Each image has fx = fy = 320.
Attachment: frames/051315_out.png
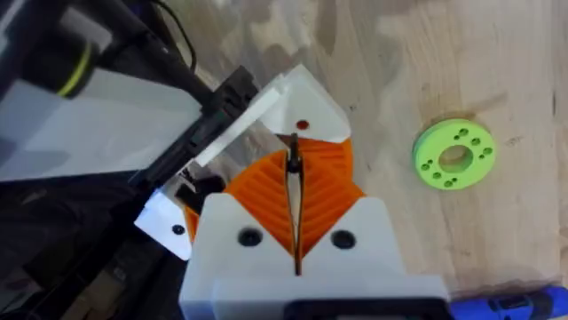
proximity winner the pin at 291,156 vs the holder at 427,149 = the pin
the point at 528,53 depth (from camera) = 33.7 centimetres
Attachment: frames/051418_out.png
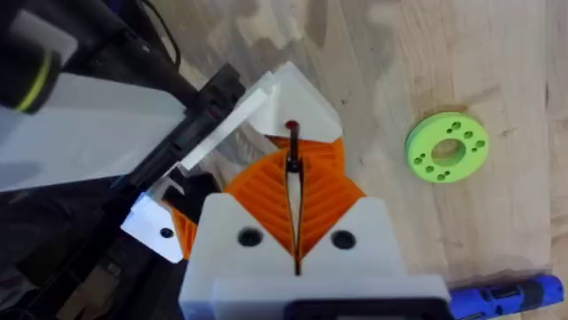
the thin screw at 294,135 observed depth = 19.6 centimetres
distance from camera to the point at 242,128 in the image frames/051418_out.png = 40.4 centimetres
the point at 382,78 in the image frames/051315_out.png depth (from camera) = 36.5 centimetres
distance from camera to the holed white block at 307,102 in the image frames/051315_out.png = 20.2 centimetres
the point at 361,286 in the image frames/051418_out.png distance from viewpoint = 10.9 centimetres
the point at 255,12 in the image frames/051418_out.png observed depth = 33.8 centimetres
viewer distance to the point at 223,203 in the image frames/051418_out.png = 15.3 centimetres
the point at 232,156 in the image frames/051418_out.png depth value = 42.5 centimetres
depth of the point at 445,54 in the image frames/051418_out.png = 34.2 centimetres
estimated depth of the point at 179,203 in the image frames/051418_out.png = 24.8 centimetres
